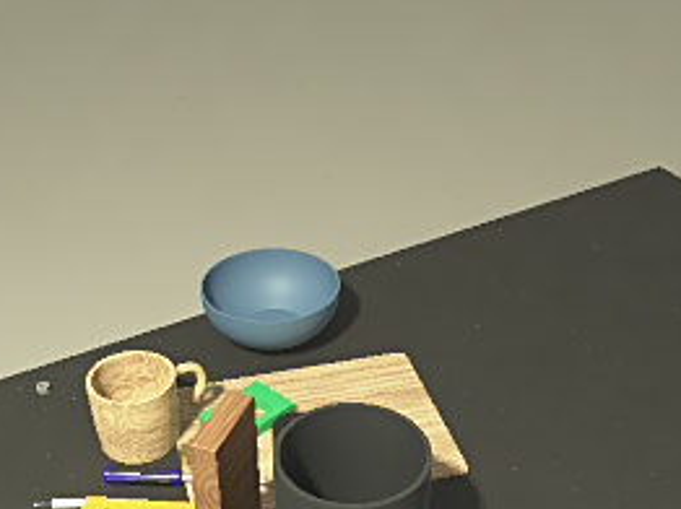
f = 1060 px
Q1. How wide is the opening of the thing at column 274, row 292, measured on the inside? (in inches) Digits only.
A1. 6.0

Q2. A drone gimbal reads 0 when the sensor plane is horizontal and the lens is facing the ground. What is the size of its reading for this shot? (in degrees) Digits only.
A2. 59

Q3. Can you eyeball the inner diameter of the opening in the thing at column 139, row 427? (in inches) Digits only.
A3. 3.1

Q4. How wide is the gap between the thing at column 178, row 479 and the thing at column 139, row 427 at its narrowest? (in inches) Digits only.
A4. 0.7

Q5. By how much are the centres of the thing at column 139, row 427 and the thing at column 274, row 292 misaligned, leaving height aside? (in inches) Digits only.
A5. 8.9

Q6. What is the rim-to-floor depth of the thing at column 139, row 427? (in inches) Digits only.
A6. 3.0

